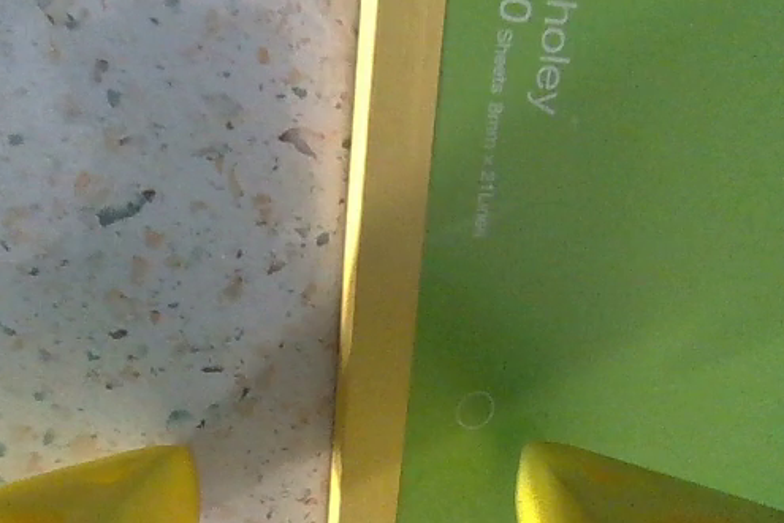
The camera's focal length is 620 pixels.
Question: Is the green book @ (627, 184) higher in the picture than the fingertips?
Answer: yes

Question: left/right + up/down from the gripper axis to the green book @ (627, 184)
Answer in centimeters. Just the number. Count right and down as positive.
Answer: [4.2, -3.9]

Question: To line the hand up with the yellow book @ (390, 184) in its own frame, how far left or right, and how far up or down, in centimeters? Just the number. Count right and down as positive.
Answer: [0.5, -4.2]

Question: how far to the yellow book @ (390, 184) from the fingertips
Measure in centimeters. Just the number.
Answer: 4.4

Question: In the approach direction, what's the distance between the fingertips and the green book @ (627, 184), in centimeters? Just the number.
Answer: 2.1

